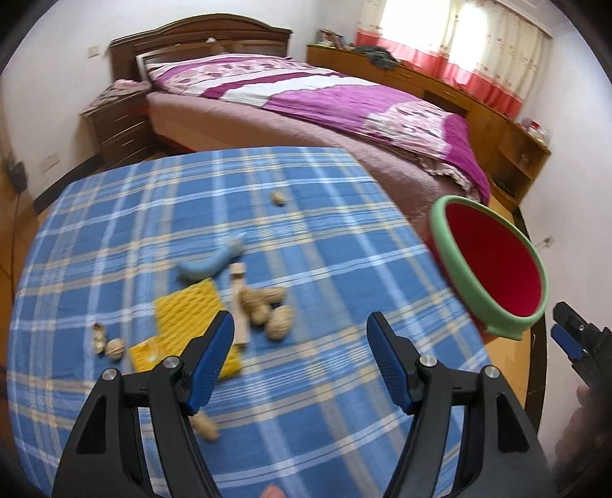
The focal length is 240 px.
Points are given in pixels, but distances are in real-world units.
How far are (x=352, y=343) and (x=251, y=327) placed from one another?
85 millimetres

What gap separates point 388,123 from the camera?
673mm

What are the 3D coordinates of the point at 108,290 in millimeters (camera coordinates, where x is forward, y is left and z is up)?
(174, 195, -37)

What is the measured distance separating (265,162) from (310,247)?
0.602 feet

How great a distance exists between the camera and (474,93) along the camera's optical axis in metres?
1.841

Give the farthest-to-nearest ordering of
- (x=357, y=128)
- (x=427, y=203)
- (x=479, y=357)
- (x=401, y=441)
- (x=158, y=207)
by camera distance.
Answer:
(x=357, y=128) → (x=427, y=203) → (x=158, y=207) → (x=479, y=357) → (x=401, y=441)

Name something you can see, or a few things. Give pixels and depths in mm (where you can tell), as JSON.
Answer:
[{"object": "wooden stick", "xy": [238, 307], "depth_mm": 181}, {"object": "yellow foam net", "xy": [187, 314]}, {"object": "purple cover", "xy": [306, 92], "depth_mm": 880}, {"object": "blue plaid table", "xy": [314, 414], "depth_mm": 144}, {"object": "nightstand", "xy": [119, 119]}]

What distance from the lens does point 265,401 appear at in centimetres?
14.6

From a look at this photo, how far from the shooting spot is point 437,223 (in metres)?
0.265

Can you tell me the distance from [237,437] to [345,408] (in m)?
0.083

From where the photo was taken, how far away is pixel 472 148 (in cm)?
199.7

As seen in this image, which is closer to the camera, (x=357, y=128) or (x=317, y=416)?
(x=317, y=416)

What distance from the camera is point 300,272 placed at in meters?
0.225

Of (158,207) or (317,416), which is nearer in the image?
(317,416)

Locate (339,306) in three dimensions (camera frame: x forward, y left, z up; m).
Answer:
(0.206, -0.032, -0.048)

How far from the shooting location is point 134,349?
0.134m

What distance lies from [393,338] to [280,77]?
168.5 centimetres

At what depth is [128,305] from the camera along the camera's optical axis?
170 millimetres
